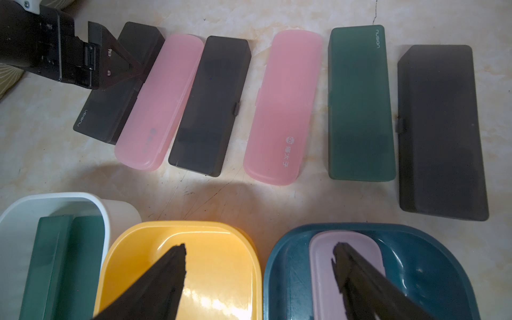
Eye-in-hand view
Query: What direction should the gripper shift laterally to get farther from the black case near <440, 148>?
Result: left
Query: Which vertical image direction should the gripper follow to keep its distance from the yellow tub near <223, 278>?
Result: up
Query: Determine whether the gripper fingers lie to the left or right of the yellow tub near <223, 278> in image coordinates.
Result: right
